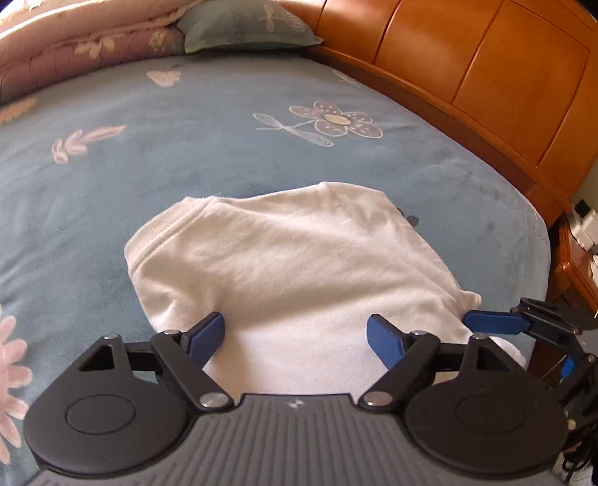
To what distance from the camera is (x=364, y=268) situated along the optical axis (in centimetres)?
18.2

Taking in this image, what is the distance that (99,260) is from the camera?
17.4 cm

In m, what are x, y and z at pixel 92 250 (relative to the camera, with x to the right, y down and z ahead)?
(-0.162, -0.002, 0.178)

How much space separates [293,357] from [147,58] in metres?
0.829

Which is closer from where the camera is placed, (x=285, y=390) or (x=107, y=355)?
(x=107, y=355)

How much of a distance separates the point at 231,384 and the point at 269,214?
117 mm

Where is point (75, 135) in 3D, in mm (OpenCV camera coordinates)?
(-305, -161, 268)

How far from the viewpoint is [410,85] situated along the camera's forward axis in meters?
0.583

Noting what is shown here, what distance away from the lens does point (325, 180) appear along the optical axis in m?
0.298

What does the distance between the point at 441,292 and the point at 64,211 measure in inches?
13.05

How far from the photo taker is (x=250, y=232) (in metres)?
0.174

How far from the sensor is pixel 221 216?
0.174 m

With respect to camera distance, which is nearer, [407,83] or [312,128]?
[312,128]

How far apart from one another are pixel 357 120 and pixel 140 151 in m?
0.362

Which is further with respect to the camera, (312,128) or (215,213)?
(312,128)

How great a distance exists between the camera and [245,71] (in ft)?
1.749

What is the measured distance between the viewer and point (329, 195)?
0.225 m

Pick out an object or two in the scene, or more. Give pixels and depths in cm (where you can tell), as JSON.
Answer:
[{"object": "blue flowered bed sheet", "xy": [186, 157], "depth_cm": 27.4}, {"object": "wooden headboard", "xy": [486, 75], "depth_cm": 44.1}, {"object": "white garment", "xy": [299, 269], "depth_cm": 16.8}, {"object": "nightstand", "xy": [576, 257]}]
